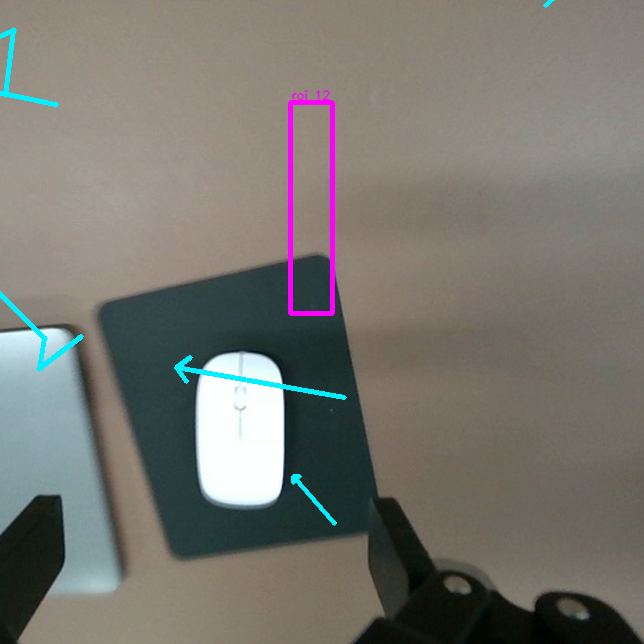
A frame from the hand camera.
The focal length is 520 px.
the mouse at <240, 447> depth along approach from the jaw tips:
17.9 centimetres
